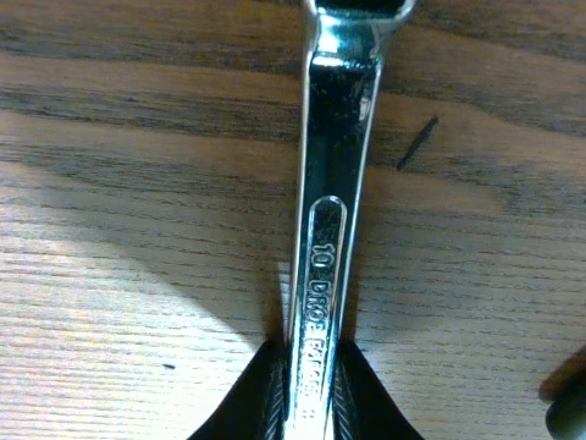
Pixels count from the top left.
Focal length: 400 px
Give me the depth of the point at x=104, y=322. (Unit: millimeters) Estimated at 92 millimeters.
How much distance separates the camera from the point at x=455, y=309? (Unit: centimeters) The camera is 8.7 centimeters from the point at x=455, y=309.
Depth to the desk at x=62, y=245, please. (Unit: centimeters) About 8.0 centimeters from the camera.
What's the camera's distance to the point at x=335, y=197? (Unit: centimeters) Looks like 7.0 centimeters.
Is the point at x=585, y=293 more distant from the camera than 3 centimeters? yes
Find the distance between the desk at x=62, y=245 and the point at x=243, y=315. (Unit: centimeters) I'd say 4.0 centimeters.
